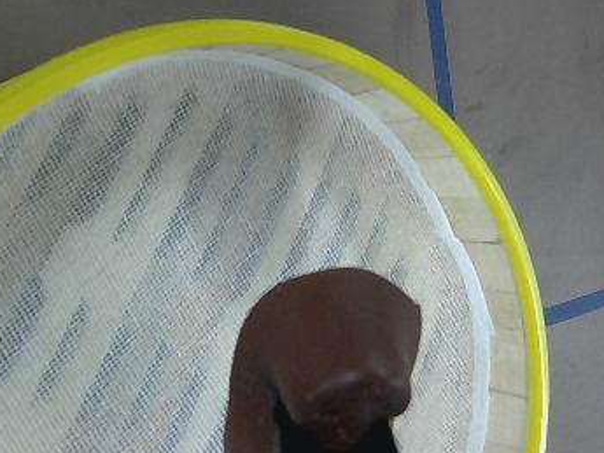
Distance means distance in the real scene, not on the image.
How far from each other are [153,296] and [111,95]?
61 mm

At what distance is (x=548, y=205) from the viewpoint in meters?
0.453

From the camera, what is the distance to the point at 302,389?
0.451 feet

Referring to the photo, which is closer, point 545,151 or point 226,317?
point 226,317

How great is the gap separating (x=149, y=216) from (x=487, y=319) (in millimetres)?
125

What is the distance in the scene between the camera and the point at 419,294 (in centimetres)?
28.7

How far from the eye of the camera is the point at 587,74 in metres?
0.467

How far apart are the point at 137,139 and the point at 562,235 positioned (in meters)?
0.299

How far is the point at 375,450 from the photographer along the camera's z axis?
0.141 metres

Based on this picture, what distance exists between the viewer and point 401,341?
0.148m

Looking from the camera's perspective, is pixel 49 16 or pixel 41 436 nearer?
pixel 41 436

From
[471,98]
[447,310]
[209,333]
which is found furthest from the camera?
[471,98]

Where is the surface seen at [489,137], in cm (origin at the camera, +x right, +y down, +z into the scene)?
(9.8, -4.7, 42.7)

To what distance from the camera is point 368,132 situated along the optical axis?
26.7 cm

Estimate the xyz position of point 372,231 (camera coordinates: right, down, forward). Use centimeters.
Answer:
(2.4, 0.2, 27.9)

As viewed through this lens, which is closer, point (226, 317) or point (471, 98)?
point (226, 317)

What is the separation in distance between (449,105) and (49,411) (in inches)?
10.31

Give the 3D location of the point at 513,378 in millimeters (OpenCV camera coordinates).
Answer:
(72, 51, 283)

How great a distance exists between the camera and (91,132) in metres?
0.222

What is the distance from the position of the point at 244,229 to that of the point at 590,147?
0.944 feet

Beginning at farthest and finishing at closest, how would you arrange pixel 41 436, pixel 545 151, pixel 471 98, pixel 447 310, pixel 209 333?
pixel 545 151 → pixel 471 98 → pixel 447 310 → pixel 209 333 → pixel 41 436

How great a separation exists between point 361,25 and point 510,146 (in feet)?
0.368

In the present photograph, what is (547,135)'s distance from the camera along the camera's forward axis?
0.450 m
